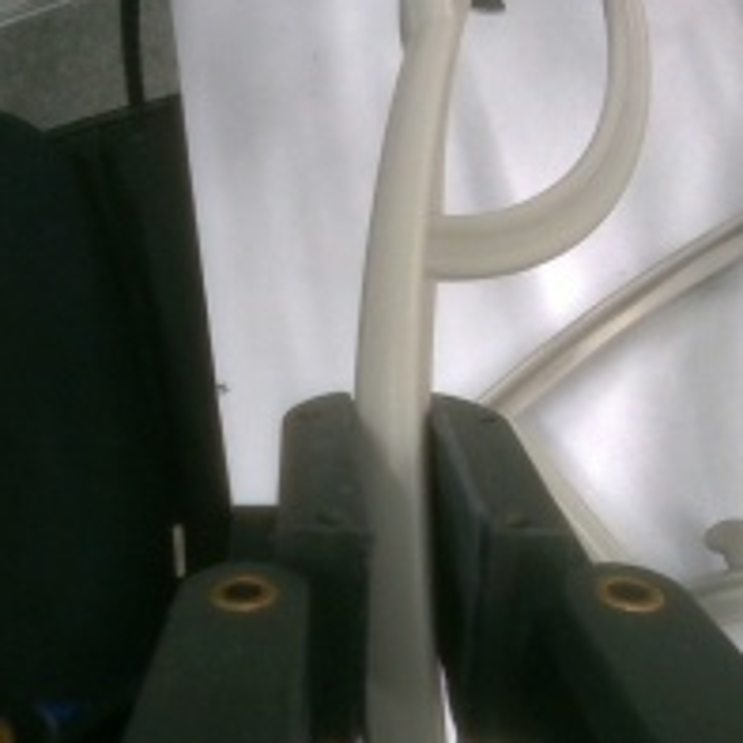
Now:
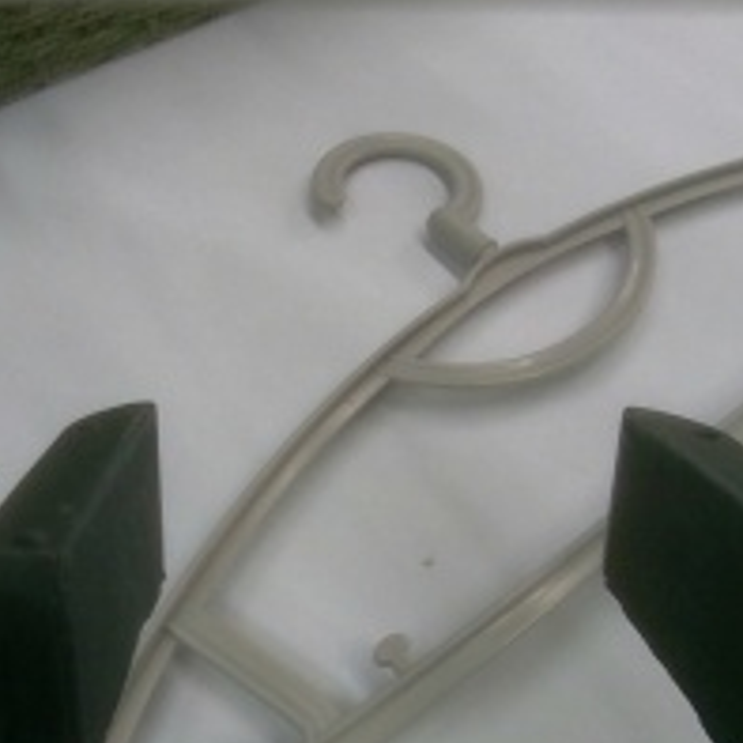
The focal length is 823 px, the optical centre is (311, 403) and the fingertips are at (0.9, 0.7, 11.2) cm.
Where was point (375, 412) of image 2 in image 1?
out of view
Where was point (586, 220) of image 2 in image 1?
out of view
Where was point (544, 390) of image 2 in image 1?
out of view
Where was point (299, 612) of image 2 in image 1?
[622, 457]
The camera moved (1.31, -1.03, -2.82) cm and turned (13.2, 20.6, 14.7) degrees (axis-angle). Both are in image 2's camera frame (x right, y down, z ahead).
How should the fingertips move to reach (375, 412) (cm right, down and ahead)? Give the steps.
In image 1: out of view, so can't triangulate
Depth ~ 26.8 cm
Right of the camera = (x - centre x) * depth / focal length = (375 - 311) * 26.8 / 823 = 2.1 cm
Down from the camera = (y - centre y) * depth / focal length = (412 - 403) * 26.8 / 823 = 0.3 cm
From the fingertips = (right, down, depth) - fingertips = (2.1, 0.3, 26.8) - (0.9, 0.7, 11.2) = (1.2, -0.4, 15.6) cm
Would the fingertips close on that exact spot? no
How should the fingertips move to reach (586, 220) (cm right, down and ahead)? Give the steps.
In image 1: out of view, so can't triangulate
Depth ~ 30.1 cm
Right of the camera = (x - centre x) * depth / focal length = (586 - 311) * 30.1 / 823 = 10.1 cm
Down from the camera = (y - centre y) * depth / focal length = (220 - 403) * 30.1 / 823 = -6.7 cm
From the fingertips = (right, down, depth) - fingertips = (10.1, -6.7, 30.1) - (0.9, 0.7, 11.2) = (9.2, -7.4, 18.9) cm
Would the fingertips close on that exact spot? no
